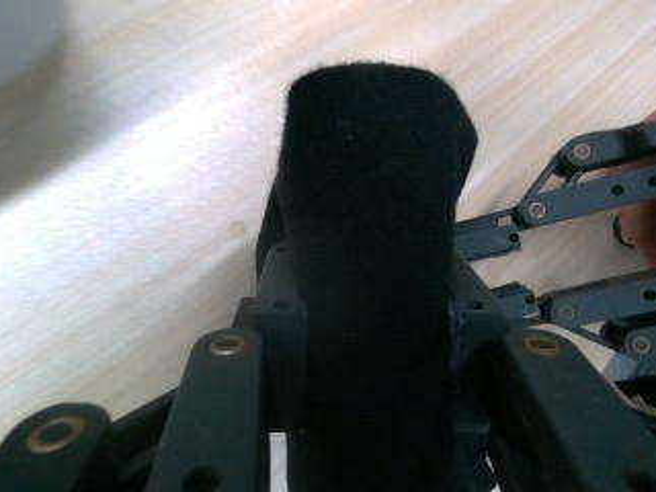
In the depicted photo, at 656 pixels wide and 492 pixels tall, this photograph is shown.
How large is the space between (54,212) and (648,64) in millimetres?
325

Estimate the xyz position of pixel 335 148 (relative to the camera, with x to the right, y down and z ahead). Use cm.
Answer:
(0.1, -1.5, 7.0)

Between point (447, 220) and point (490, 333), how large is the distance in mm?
21

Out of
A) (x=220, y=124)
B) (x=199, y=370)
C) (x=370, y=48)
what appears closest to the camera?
(x=199, y=370)

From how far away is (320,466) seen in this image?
81mm

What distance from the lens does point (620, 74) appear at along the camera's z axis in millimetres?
257

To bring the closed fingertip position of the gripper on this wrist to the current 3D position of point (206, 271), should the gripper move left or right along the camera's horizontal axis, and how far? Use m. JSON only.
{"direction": "left", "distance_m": 0.046}

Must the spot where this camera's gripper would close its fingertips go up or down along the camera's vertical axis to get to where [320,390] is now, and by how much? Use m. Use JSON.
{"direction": "down", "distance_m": 0.019}

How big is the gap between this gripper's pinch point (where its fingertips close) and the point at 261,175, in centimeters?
5.7

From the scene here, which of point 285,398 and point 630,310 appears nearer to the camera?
point 285,398

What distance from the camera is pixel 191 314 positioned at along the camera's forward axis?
134 millimetres

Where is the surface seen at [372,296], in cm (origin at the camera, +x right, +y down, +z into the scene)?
(0.7, 0.8, 7.4)

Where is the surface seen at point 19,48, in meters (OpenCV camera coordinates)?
(-0.086, -0.056, 0.121)

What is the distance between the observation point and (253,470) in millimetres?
48

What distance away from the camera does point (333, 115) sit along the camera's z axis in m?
0.069

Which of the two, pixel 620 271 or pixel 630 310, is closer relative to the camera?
pixel 630 310

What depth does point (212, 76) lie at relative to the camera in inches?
5.79

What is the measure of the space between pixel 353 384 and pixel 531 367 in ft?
0.093

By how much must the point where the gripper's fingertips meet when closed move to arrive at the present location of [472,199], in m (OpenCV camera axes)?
(0.054, -0.026, 0.079)

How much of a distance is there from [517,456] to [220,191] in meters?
0.111

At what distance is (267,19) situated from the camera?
0.523 feet

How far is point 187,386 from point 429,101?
0.183 feet

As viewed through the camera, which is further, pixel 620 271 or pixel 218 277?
pixel 620 271

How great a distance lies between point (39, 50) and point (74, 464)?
0.123 meters

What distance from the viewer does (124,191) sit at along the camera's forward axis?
130 millimetres

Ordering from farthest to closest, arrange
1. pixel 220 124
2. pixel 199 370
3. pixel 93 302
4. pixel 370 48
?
pixel 370 48 > pixel 220 124 > pixel 93 302 > pixel 199 370

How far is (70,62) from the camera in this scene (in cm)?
12.8
